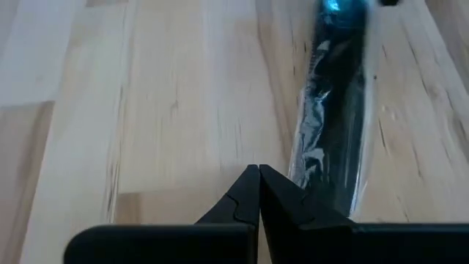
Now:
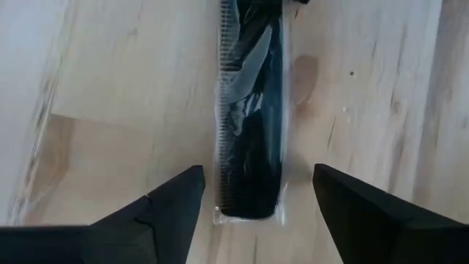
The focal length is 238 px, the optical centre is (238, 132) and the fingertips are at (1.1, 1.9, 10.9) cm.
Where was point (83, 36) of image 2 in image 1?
[135, 120]
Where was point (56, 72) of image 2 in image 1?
[117, 157]
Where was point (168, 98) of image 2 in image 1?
[217, 149]
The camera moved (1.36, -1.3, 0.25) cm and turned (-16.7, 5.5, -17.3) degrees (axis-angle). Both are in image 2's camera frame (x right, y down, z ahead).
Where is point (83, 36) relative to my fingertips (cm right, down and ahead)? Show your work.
Same point in image 1: (135, 120)
Lens distortion: small
Corrected for the turn = (135, 120) rotated by (16.7, -5.5, 17.3) degrees = (118, 7)
Parallax in x = 118 − 83 = 35 px
Pixels from centre = 118 − 238 = -120 px
Depth = (focal length × move right − pixels from centre × move ahead) / parallax = (238 × 1.36 − (-120) × 0.25) / 35 = (323.68 − (-30)) / 35 = 353.68 / 35 = 10.1 cm
Right of the camera = (x − centre x) × depth / focal length = (83 − 238) × 10.1 / 238 = -6.6 cm
Down from the camera = (y − centre y) × depth / focal length = (36 − 132) × 10.1 / 238 = -4.1 cm
Offset = (right, down, depth) − fingertips = (-6.6, -4.1, 10.1) − (1.1, 1.9, 10.9) = (-7.7, -6.0, -0.8) cm
Would closing now pinch that exact spot? no
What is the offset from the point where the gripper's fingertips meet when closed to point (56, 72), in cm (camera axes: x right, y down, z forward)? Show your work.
Same point in image 1: (117, 157)
Lens distortion: small
Corrected for the turn = (117, 157) rotated by (16.7, -5.5, 17.3) degrees = (91, 43)
Parallax in x = 91 − 56 = 35 px
Pixels from centre = 91 − 238 = -147 px
Depth = (focal length × move right − pixels from centre × move ahead) / parallax = (238 × 1.36 − (-147) × 0.25) / 35 = (323.68 − (-36.75)) / 35 = 360.43 / 35 = 10.3 cm
Right of the camera = (x − centre x) × depth / focal length = (56 − 238) × 10.3 / 238 = -7.9 cm
Down from the camera = (y − centre y) × depth / focal length = (72 − 132) × 10.3 / 238 = -2.6 cm
Offset = (right, down, depth) − fingertips = (-7.9, -2.6, 10.3) − (1.1, 1.9, 10.9) = (-9.0, -4.5, -0.6) cm
Would closing now pinch that exact spot? no
